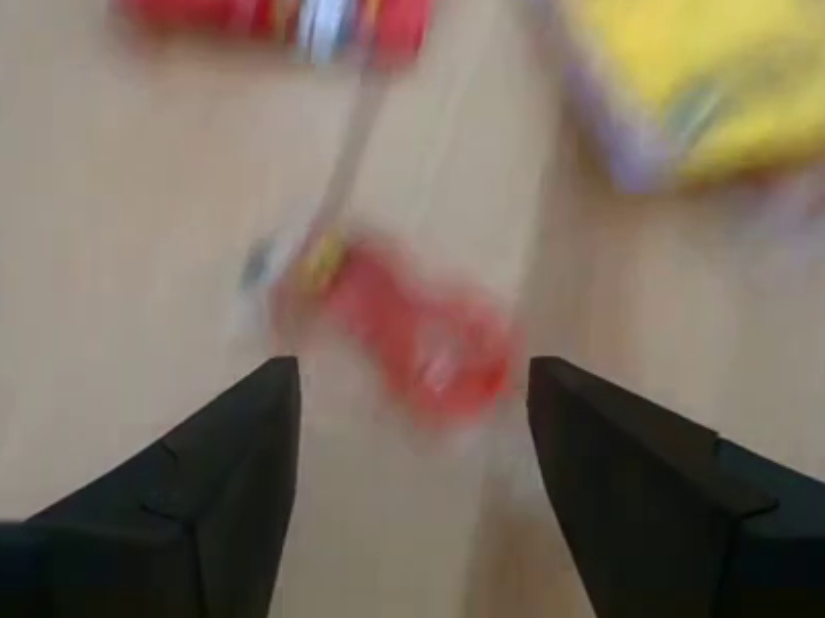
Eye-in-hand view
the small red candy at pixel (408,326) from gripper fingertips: 0.035 meters
